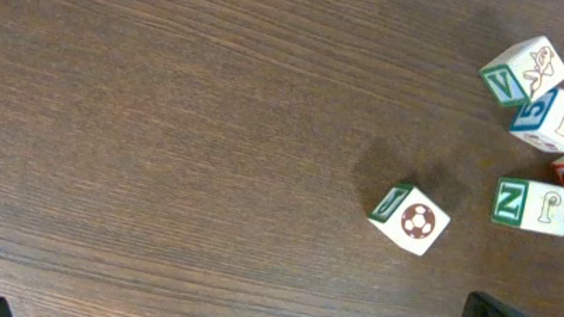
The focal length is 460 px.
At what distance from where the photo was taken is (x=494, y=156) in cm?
32.0

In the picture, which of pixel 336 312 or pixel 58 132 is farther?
pixel 336 312

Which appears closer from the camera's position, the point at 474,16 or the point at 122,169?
the point at 122,169

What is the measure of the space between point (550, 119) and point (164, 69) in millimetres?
239

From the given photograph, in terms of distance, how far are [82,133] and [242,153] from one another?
10.1 cm

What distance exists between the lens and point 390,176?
1.009 ft

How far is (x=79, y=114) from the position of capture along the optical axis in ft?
0.897

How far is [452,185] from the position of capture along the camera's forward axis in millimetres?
315

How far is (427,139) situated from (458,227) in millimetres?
63

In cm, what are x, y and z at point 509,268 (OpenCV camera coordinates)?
(15.4, 7.5, 32.3)

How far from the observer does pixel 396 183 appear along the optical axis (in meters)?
0.308

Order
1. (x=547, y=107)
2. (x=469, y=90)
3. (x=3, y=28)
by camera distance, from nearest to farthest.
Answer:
(x=3, y=28) < (x=547, y=107) < (x=469, y=90)

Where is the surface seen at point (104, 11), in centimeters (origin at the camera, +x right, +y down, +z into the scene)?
(-11.1, -9.2, 27.6)

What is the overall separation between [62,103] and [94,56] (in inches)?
1.38

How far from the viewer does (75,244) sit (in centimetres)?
27.3

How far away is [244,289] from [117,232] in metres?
0.089

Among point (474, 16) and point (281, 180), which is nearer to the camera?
point (281, 180)

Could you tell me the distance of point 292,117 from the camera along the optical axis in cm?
29.6

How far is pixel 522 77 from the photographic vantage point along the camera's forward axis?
28.8 centimetres

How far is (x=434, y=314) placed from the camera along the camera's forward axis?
314 mm

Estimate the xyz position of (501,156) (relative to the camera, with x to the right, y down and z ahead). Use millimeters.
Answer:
(147, -1, 321)

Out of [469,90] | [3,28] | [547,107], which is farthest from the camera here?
[469,90]

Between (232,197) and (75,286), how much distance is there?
113mm
